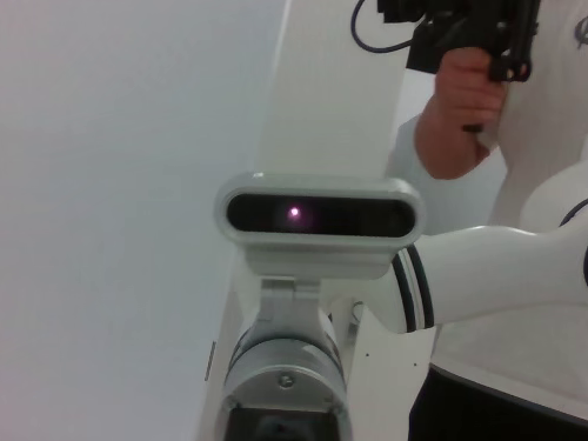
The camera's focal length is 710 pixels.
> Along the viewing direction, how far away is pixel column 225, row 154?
The depth is 0.74 meters.
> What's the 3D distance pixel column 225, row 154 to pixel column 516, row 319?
I'd say 0.38 meters.
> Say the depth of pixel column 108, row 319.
0.73 meters.
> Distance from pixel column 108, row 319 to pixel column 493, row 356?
They're about 0.44 meters apart.
